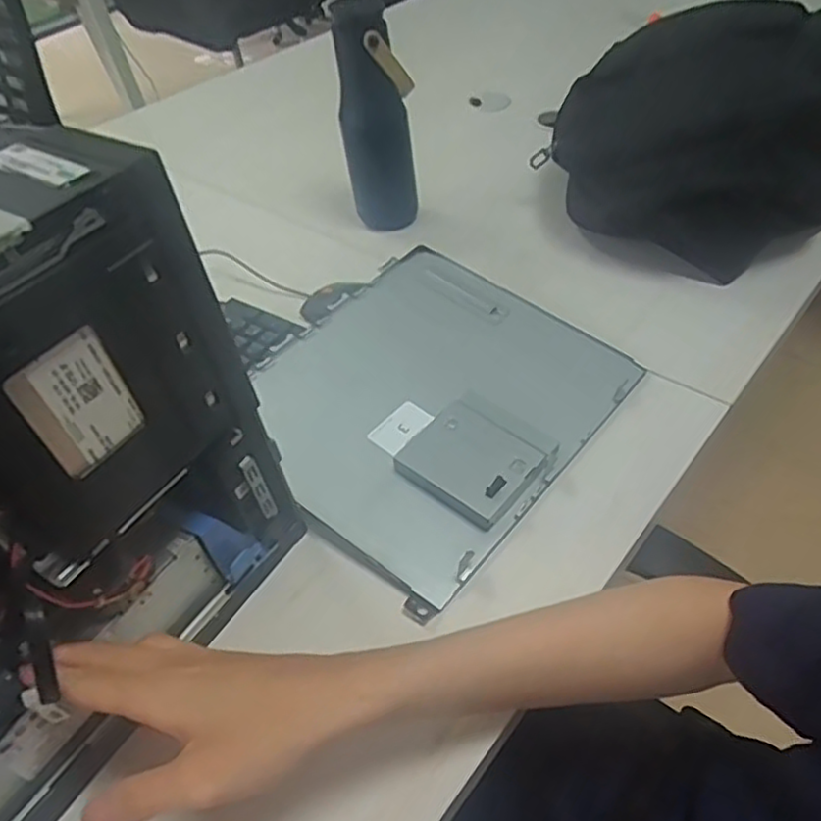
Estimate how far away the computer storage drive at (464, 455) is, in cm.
53.5
